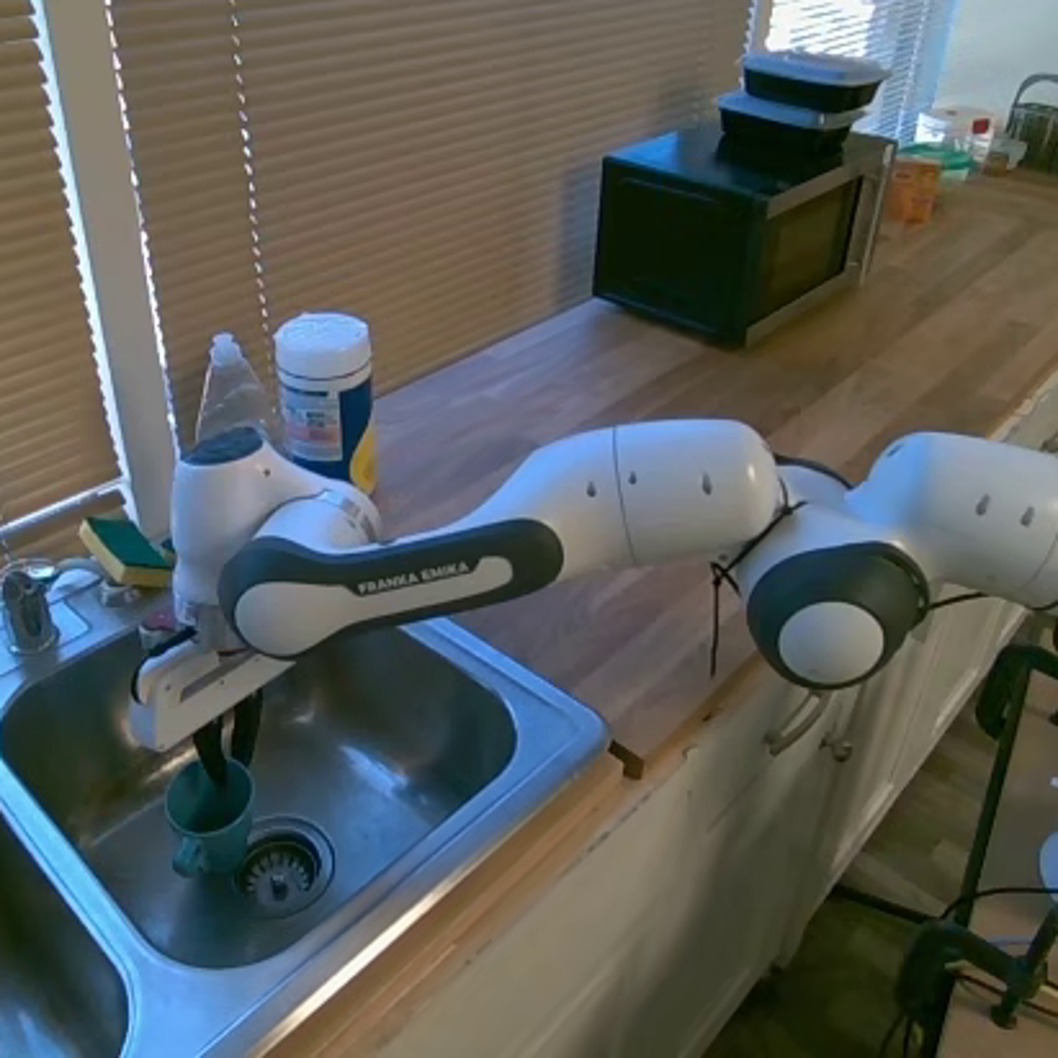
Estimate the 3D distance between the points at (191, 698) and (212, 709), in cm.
3.3
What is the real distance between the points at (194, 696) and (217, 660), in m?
0.036
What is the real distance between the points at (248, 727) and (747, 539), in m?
0.496
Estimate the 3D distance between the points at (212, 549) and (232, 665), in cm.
13.9
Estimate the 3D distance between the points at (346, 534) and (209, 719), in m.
0.247
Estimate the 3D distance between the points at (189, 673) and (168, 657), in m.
0.022
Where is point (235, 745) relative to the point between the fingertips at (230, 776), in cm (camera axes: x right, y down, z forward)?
0.5, -3.0, -0.2
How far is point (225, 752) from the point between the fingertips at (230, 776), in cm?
4.7
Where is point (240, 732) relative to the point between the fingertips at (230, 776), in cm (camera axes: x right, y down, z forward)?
1.2, -4.6, -1.3
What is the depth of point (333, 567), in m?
0.751
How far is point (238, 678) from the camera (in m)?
0.935
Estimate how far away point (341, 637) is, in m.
0.767
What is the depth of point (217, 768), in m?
0.963
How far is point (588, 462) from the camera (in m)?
0.762
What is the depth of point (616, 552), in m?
0.766
